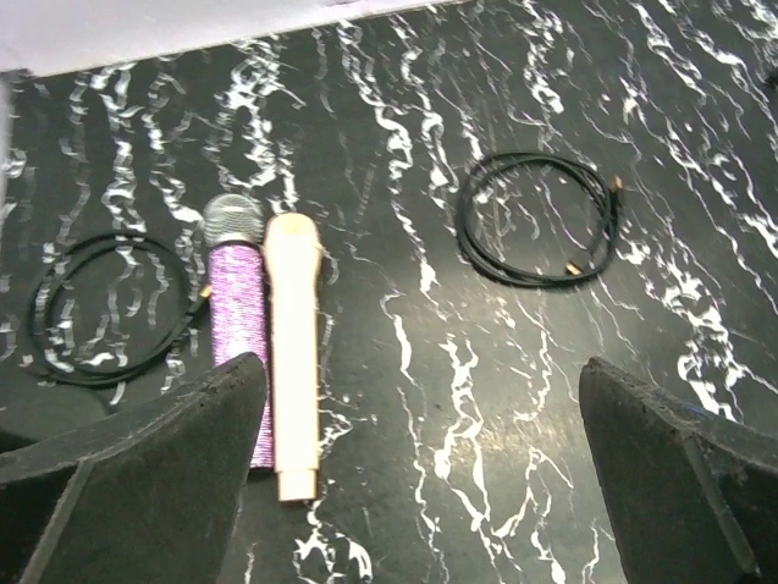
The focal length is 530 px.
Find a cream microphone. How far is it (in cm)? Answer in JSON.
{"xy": [292, 251], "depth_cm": 44.0}
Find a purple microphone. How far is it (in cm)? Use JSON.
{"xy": [235, 226], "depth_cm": 44.6}
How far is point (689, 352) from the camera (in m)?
0.44
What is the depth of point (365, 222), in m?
0.50
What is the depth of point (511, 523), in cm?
38.5
